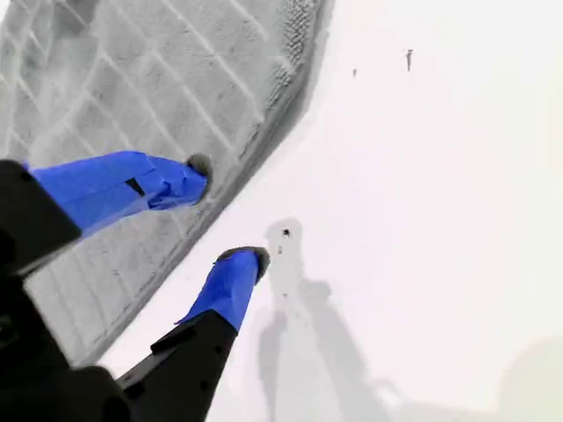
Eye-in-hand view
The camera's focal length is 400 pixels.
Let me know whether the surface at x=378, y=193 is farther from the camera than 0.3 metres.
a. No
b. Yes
a
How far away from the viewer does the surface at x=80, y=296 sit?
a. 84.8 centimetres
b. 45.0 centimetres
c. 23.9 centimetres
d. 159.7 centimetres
c
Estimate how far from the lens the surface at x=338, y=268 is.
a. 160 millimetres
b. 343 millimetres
a
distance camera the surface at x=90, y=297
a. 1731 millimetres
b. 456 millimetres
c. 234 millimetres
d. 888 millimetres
c
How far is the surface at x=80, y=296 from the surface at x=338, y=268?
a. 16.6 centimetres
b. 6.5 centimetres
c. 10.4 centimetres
a
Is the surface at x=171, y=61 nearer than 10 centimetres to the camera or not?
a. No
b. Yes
a
